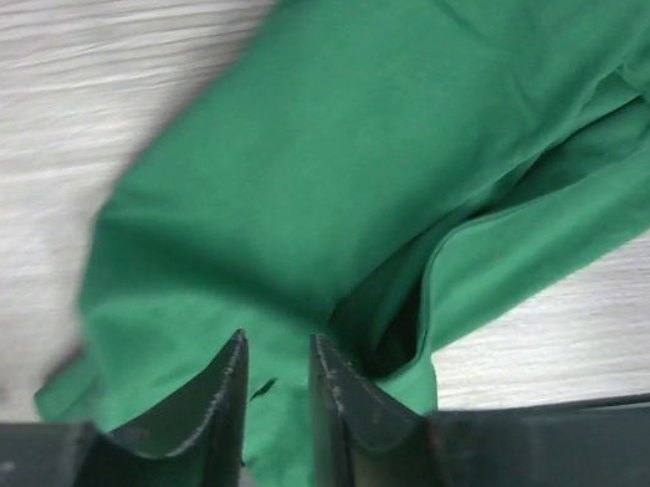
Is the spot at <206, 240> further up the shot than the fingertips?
yes
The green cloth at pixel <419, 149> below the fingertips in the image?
no
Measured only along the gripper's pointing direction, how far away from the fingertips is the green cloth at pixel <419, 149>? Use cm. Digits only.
10.2
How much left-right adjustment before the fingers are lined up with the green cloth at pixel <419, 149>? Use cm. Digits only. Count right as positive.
+6.1
